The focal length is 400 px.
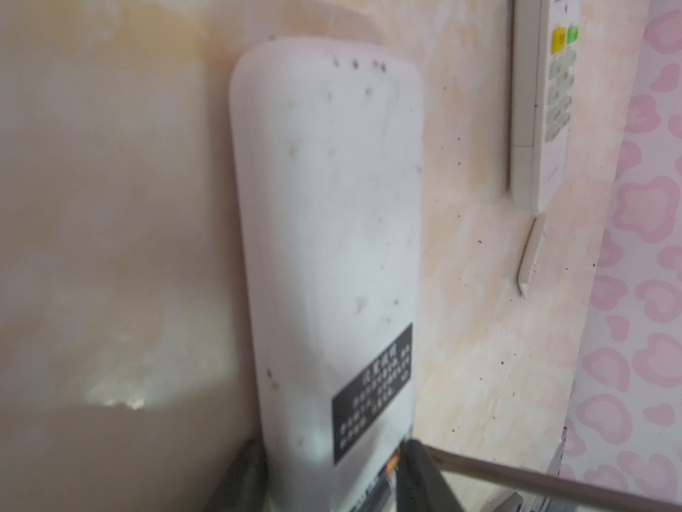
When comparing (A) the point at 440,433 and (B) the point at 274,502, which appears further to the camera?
(A) the point at 440,433

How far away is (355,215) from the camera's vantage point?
8.1cm

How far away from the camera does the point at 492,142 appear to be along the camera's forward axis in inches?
7.16

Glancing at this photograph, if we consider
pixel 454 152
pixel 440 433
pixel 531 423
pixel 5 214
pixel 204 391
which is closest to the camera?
pixel 5 214

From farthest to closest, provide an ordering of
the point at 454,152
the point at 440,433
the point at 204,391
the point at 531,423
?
1. the point at 531,423
2. the point at 440,433
3. the point at 454,152
4. the point at 204,391

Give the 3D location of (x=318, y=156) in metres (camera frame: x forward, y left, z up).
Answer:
(0.070, 0.004, 0.017)

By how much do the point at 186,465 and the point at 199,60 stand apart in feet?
0.25

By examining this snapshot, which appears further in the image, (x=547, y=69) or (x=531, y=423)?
(x=531, y=423)

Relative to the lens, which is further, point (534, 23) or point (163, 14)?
point (534, 23)

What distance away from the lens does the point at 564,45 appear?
17.7 centimetres

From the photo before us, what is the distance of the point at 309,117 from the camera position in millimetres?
66

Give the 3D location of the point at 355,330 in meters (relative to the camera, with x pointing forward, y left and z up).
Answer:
(0.089, -0.003, -0.015)

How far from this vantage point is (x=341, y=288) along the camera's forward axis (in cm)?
8.2

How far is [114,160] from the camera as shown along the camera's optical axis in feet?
0.20

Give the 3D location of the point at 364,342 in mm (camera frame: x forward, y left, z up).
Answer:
(93, -5, -18)

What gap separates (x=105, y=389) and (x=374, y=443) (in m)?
0.07

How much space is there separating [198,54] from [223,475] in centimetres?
8.4

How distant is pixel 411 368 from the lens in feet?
0.37

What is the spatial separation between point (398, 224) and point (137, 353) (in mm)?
60

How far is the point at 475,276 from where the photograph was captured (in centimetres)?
19.8

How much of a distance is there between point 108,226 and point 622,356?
76.1 centimetres

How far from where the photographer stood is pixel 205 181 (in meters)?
0.07

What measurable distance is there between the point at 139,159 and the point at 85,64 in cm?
1.4
